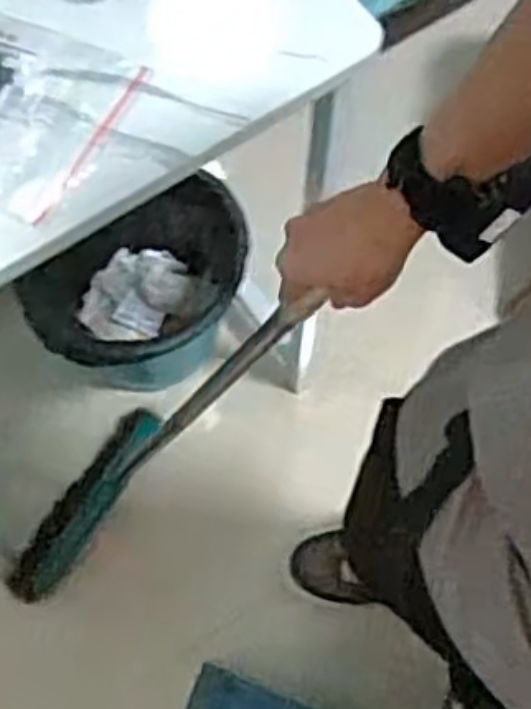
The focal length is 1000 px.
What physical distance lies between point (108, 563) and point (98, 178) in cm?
76.0

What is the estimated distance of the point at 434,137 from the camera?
51.4 centimetres

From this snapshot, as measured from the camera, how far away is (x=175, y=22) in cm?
68.6

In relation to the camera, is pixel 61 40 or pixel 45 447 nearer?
pixel 61 40

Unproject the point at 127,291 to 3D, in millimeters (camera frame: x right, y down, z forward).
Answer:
(-185, -86, 1325)

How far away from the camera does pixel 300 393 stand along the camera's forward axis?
1.38 meters

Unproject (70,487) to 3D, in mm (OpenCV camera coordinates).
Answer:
(-262, 177, 1325)

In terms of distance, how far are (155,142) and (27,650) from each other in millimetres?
836

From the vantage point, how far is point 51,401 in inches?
51.92

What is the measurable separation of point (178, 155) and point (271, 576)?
2.550ft

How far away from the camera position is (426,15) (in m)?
1.56

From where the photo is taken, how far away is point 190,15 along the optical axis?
0.69 meters

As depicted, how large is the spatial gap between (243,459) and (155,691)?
0.32 meters

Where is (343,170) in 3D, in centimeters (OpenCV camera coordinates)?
(13.3, -31.7, 171.9)

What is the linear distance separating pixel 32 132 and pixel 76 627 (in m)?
0.81

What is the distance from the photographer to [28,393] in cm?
130.8

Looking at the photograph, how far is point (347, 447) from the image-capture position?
1.36m

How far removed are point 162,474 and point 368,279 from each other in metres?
0.79

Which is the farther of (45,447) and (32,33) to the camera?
(45,447)

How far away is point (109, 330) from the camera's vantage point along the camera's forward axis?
1286 millimetres
